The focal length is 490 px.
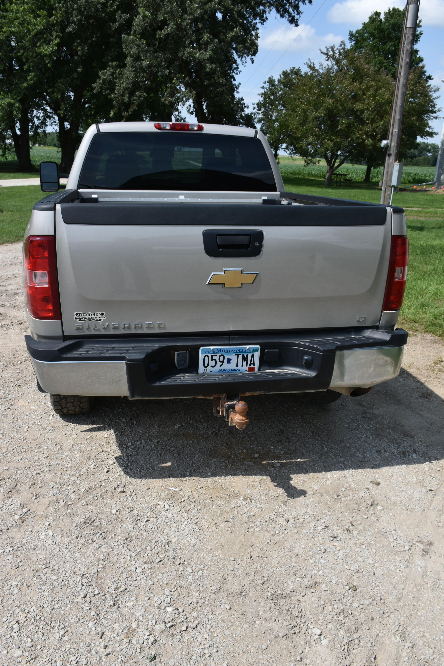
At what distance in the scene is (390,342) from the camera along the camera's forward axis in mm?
3016

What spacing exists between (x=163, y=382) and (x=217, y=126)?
9.37ft

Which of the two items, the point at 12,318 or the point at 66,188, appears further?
the point at 12,318

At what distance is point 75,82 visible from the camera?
28.8 metres

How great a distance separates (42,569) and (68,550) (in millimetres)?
155

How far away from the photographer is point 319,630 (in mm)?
2070

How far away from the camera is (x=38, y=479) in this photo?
3.04 meters

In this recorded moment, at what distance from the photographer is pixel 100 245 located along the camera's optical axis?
2.59 metres

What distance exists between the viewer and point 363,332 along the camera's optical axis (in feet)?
10.1

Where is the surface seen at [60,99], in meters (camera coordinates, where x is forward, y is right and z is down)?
(29.09, -9.57, -13.85)

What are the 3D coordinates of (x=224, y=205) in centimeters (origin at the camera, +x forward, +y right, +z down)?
(270, 1, -70)

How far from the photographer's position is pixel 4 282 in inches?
308

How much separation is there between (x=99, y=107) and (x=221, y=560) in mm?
34821

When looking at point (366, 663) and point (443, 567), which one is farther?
point (443, 567)

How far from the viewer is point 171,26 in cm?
2359

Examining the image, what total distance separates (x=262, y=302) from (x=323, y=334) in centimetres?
47

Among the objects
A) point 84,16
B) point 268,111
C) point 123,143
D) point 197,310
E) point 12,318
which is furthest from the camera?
point 268,111

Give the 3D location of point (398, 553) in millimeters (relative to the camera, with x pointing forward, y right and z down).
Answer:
(2521, 906, 1135)

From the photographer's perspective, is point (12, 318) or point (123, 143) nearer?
point (123, 143)

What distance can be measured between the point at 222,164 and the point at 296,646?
3.74 meters

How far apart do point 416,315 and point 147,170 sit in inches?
160

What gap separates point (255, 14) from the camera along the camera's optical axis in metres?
26.8

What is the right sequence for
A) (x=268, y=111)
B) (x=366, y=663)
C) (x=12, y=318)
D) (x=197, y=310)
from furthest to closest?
(x=268, y=111), (x=12, y=318), (x=197, y=310), (x=366, y=663)
